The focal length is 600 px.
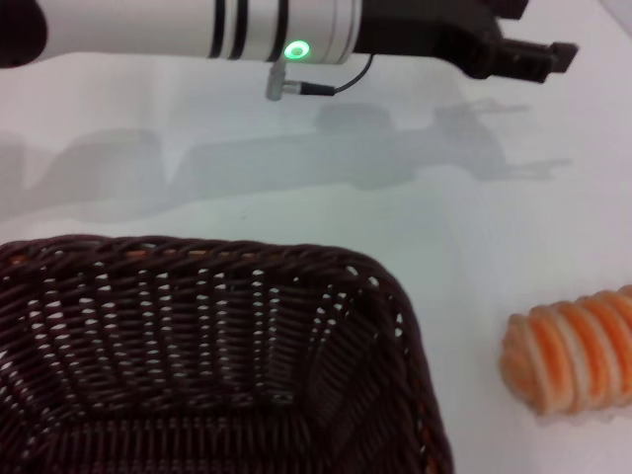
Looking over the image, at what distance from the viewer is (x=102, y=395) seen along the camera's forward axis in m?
0.296

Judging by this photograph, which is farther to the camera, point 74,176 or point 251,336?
point 74,176

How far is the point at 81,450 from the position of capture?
0.293 m

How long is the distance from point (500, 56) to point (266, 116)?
0.663 feet

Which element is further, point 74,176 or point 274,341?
point 74,176

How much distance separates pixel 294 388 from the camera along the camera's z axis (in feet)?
1.004

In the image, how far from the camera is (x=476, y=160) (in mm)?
451

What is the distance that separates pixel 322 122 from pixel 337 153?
3.5 cm

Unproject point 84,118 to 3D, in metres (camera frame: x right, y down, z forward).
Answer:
(-0.171, -0.086, 0.433)

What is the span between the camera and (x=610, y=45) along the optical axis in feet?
1.890

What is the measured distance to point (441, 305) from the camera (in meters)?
0.362

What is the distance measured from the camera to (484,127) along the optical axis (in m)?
0.475

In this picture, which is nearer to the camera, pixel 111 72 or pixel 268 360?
pixel 268 360

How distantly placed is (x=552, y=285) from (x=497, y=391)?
90 mm

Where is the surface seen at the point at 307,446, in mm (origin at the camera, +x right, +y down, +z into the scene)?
(-8, 105, 301)

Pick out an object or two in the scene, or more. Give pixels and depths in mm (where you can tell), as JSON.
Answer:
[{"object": "basket", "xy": [198, 346], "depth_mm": 282}, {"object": "bread", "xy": [578, 352]}]

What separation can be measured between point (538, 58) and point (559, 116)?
0.675ft

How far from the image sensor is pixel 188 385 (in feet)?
0.979
